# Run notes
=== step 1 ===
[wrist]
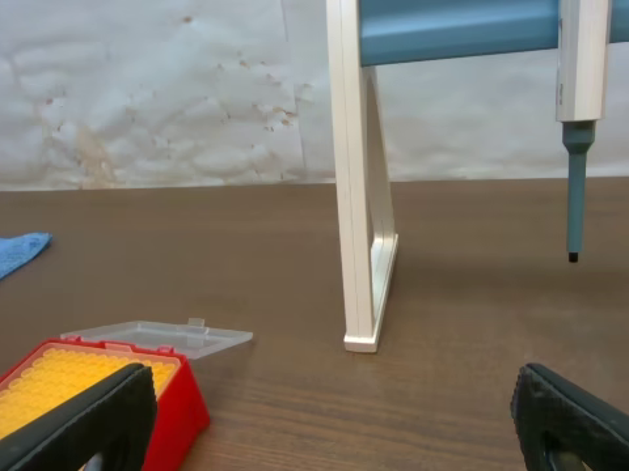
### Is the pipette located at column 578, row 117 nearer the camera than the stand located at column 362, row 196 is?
yes

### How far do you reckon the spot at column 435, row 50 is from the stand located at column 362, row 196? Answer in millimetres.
108

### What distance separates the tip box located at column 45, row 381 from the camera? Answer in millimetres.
287

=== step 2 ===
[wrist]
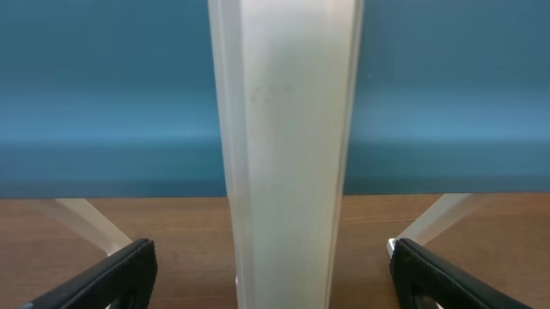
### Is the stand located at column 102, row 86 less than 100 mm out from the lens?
yes

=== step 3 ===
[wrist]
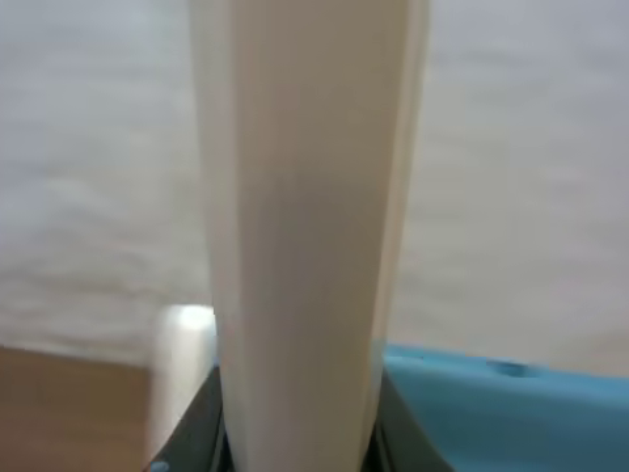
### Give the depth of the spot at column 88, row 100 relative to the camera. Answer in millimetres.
438

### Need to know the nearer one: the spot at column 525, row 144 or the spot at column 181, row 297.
spot at column 525, row 144

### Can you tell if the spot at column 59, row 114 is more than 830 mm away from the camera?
no

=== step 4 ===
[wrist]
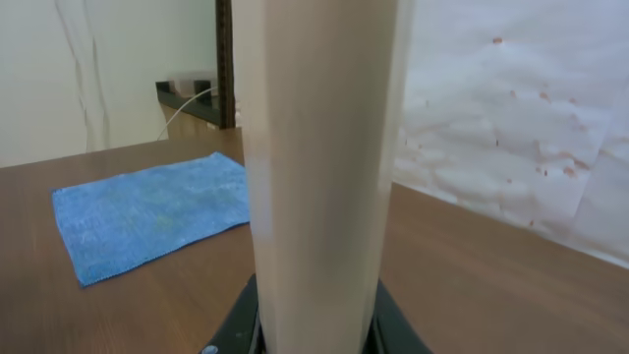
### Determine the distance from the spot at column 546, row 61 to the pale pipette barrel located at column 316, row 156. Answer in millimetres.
474

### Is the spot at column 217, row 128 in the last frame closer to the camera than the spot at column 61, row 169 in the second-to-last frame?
no

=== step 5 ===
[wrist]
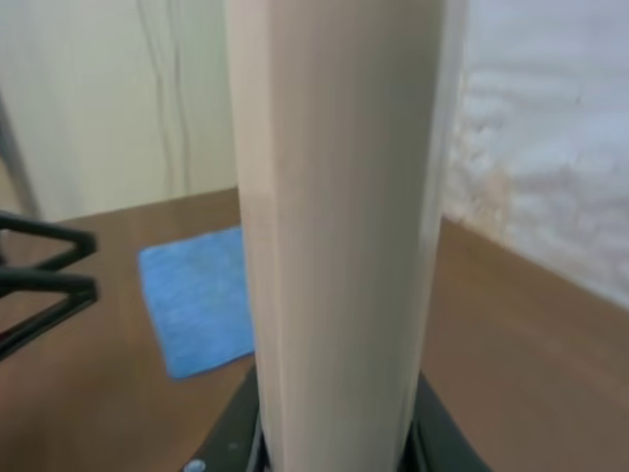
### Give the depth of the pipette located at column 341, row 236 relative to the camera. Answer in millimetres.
53

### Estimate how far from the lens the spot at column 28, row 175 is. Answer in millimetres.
1366

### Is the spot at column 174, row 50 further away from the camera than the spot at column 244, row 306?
yes

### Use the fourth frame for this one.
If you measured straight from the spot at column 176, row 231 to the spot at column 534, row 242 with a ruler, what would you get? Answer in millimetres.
478

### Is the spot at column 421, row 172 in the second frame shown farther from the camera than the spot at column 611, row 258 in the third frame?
no

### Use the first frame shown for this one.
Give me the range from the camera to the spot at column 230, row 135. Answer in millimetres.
667

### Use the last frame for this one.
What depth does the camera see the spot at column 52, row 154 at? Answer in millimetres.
1379

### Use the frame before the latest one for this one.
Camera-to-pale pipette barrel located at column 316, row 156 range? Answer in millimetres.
52

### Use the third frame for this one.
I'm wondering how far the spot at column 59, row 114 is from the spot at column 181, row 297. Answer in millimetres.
241

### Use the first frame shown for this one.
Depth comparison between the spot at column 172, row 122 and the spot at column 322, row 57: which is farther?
spot at column 172, row 122

